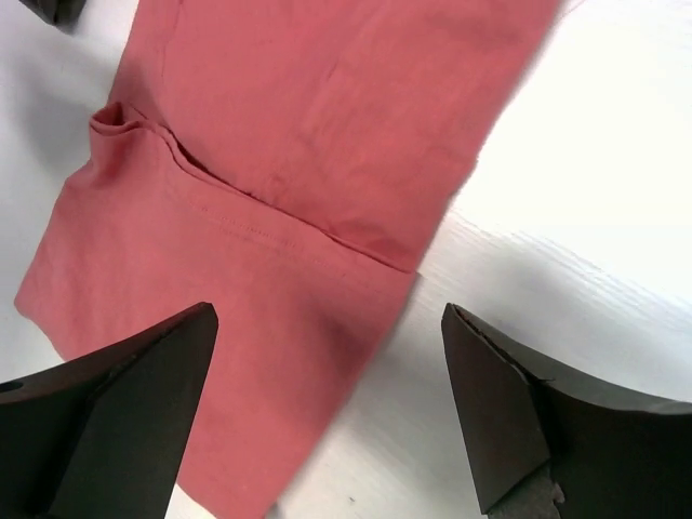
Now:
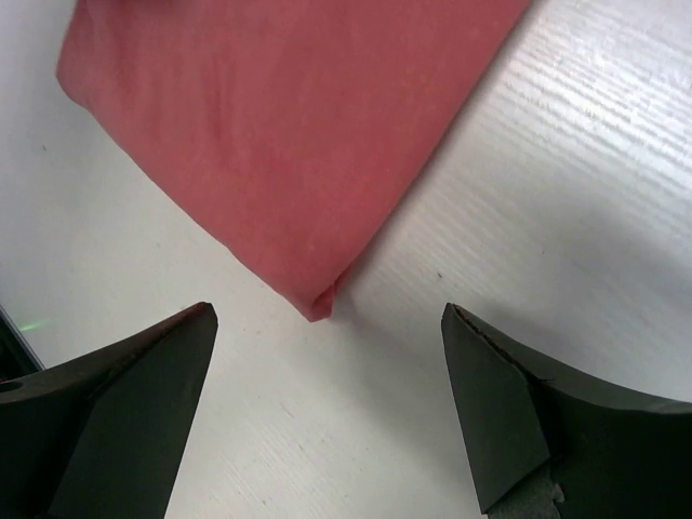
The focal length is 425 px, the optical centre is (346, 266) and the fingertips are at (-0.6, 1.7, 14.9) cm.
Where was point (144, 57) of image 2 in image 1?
[97, 302]
